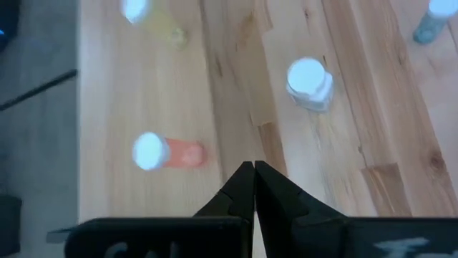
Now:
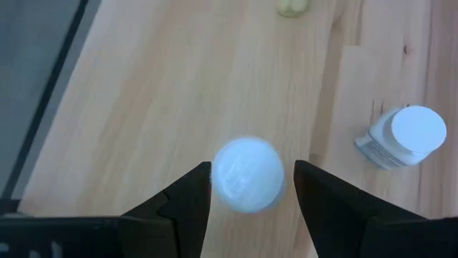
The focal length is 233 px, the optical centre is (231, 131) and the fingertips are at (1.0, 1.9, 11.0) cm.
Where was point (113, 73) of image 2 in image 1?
[99, 132]
